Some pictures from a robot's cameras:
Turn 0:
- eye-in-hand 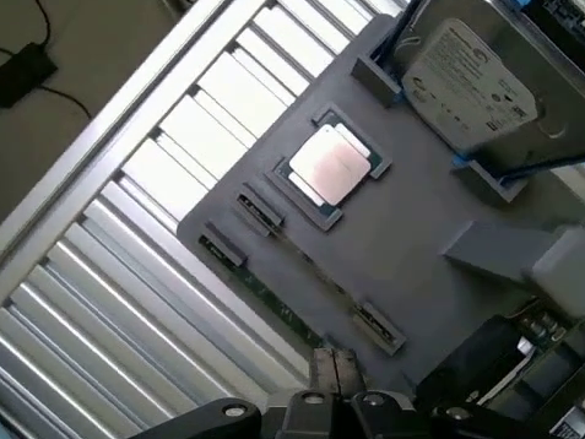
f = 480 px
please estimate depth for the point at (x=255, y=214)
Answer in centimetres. 30.1 centimeters
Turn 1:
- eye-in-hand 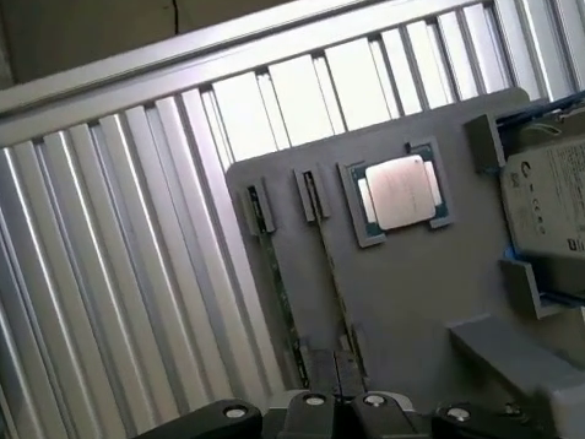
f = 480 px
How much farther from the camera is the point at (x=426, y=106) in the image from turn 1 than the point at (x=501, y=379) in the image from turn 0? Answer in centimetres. 7.7 centimeters
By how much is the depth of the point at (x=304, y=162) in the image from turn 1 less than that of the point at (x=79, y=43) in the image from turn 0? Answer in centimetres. 87.7 centimeters
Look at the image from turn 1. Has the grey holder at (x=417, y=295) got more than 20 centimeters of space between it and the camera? Yep
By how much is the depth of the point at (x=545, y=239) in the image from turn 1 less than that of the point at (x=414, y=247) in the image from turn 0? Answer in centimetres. 5.1 centimeters
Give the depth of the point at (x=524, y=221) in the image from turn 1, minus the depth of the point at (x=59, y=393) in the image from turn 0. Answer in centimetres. -5.0 centimeters
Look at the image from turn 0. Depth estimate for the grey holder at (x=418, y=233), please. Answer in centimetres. 32.5 centimeters
